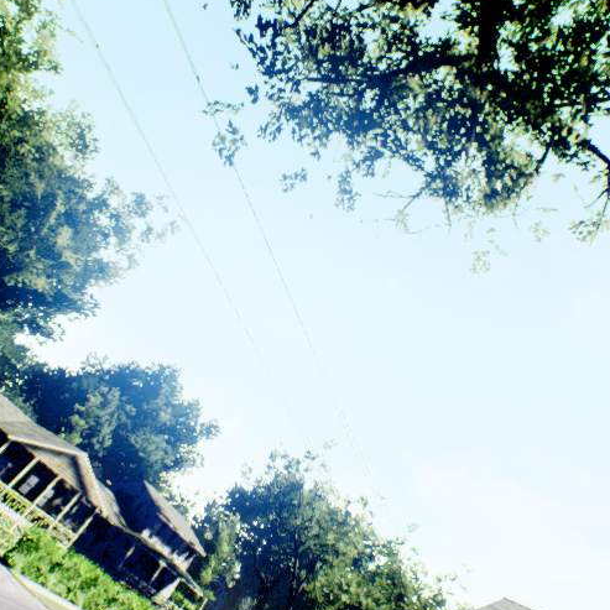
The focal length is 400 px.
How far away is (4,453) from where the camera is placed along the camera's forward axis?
95.1 ft

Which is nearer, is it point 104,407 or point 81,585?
point 81,585

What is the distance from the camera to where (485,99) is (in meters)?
8.41

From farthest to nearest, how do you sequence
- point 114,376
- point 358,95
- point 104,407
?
1. point 114,376
2. point 104,407
3. point 358,95

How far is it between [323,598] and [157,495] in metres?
23.3

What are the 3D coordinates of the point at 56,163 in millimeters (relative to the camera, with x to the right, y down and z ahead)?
(-14391, -8105, 21728)

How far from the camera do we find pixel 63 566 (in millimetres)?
20114

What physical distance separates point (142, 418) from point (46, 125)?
54.0 metres

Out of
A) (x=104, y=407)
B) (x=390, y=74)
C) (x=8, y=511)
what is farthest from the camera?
(x=104, y=407)

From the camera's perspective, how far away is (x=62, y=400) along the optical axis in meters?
60.4

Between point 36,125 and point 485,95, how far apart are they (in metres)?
21.4

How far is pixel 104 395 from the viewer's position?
204 ft

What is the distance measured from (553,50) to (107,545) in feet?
169

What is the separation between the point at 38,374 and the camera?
6466cm

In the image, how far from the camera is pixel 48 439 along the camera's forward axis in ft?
96.1

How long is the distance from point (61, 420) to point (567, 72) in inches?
2413

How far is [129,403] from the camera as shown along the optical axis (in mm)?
64189

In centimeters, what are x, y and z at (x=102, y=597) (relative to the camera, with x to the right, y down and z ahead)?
(-1182, 1692, 2185)

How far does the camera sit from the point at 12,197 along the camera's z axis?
4577 cm

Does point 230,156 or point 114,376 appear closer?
point 230,156

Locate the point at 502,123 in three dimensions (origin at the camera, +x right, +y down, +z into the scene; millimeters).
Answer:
(4454, -4142, 9487)

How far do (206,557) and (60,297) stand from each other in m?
53.6
